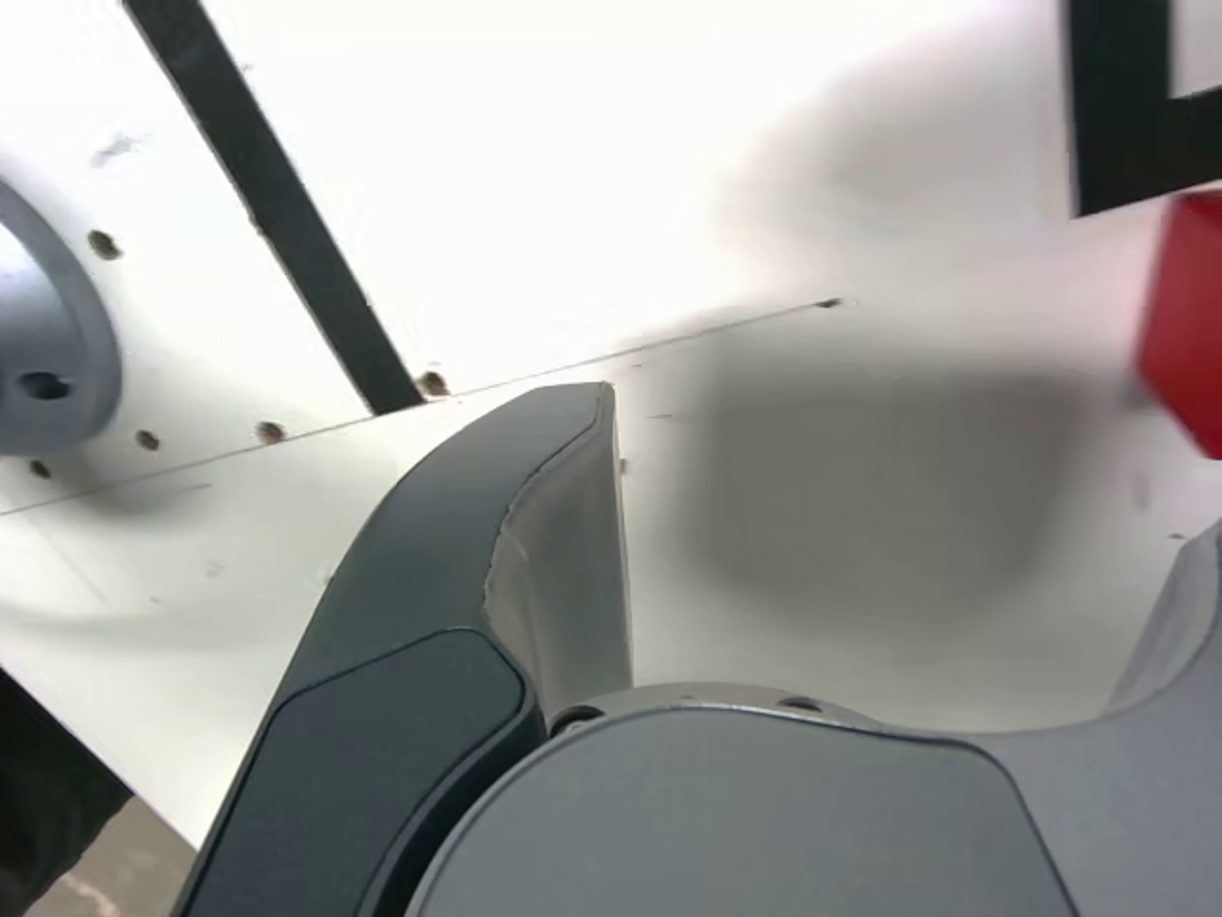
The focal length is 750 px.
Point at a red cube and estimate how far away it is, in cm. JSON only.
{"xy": [1188, 344], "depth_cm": 15.3}
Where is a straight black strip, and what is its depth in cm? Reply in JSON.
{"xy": [289, 213], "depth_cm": 19.6}
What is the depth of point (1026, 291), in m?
0.168
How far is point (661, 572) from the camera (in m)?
0.239
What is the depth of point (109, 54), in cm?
18.2
